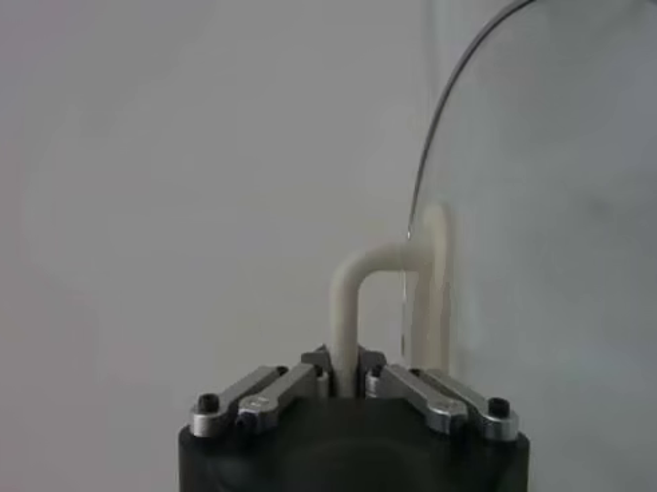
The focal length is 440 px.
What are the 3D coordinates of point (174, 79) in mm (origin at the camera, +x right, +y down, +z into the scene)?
(-186, -200, 527)

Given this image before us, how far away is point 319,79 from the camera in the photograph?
54.4 cm

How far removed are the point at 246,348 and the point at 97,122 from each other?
1.078ft

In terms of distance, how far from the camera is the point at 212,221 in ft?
1.77

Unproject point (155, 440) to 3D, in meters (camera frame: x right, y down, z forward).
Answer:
(-0.218, 0.246, 0.550)

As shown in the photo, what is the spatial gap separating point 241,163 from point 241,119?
0.05 metres

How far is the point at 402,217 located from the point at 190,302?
11.26 inches

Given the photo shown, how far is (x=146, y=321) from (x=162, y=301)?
0.105 feet

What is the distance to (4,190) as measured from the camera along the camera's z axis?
51.6cm

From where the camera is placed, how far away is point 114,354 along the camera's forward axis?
539 millimetres

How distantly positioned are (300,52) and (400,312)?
1.140 ft

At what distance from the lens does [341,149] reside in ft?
1.81

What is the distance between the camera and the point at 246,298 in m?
0.55

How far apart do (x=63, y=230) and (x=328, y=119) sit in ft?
1.15

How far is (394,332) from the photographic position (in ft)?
1.87

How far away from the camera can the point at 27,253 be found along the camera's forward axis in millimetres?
523

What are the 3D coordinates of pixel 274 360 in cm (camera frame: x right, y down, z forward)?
(-6.8, 14.5, 55.6)

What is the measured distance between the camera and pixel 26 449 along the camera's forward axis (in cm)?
53.6
